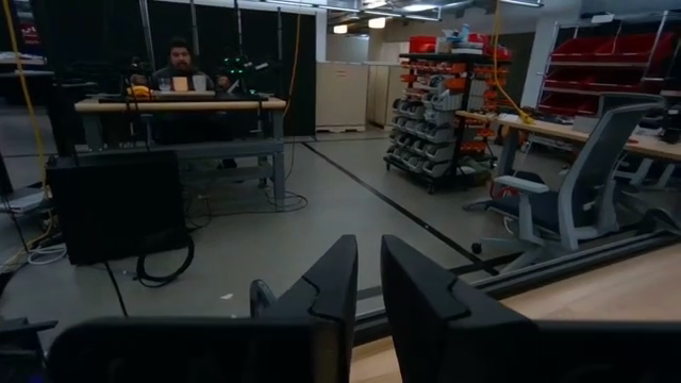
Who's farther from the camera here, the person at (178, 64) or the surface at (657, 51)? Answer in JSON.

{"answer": "surface at (657, 51)"}

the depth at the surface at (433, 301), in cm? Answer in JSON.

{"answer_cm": 6.5}

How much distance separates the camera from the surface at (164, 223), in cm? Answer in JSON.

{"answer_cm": 209.5}

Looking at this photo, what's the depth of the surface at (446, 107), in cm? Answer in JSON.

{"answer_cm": 297.8}

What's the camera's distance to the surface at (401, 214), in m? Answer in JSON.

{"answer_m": 2.650}

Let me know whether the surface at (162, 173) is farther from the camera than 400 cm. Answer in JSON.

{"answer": false}

